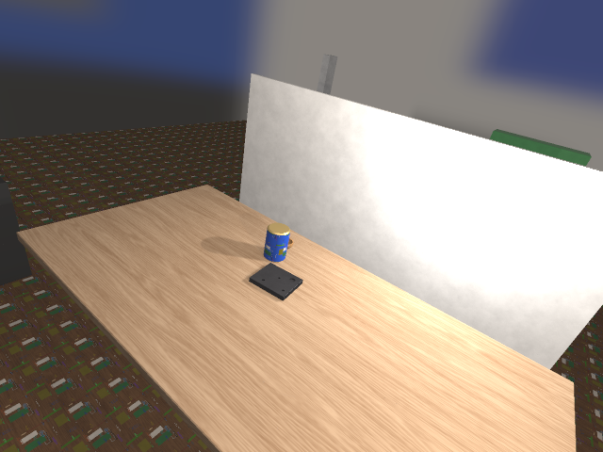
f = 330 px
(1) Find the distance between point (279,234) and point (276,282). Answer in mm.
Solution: 146 millimetres
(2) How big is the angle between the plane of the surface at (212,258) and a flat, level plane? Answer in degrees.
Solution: 0°
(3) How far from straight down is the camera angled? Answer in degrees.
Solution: 62°
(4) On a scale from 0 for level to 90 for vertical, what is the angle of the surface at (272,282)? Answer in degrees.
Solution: 0°
